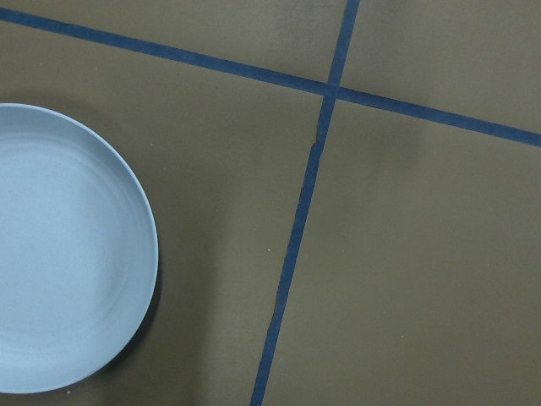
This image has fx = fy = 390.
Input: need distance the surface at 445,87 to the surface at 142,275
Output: Roughly 29.1 centimeters.
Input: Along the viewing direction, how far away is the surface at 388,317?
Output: I'd estimate 33.5 centimeters.
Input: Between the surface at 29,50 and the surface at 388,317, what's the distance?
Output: 37.3 centimeters
